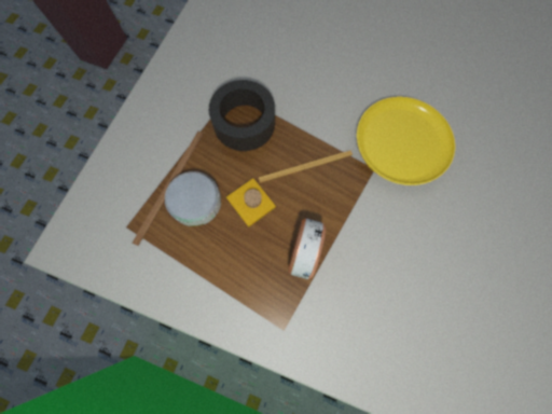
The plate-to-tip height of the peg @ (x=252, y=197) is 1.4cm.
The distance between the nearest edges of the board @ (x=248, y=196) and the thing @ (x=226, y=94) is 5.6cm.
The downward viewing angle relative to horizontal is 73°.
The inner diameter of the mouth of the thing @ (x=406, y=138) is 16.8cm.
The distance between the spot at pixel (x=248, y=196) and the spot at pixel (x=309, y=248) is 14.4cm.
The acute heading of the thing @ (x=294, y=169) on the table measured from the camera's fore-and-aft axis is 69°.
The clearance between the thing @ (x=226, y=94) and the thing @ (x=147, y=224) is 2.0cm.
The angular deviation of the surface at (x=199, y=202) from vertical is 90°.
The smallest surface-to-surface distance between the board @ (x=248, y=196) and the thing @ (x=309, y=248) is 5.6cm.
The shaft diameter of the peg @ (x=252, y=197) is 2.8cm.
